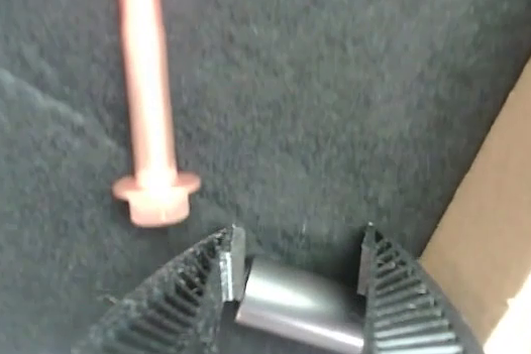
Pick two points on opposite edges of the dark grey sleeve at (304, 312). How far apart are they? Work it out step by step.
Actual size ≈ 1.9 cm
Endpoints: (296, 340), (316, 275)
Size in pixels = √((316 - 296)² + (340 - 275)²) = 68 px
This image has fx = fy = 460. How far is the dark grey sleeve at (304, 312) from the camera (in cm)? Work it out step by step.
Distance = focal length · actual size / size in pixels = 460 · 1.9 / 68 = 12.9 cm
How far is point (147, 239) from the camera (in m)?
0.146
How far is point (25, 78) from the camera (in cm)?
13.3
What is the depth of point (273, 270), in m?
0.133
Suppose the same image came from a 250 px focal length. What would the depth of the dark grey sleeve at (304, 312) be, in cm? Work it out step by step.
Distance = focal length · actual size / size in pixels = 250 · 1.9 / 68 = 7.0 cm
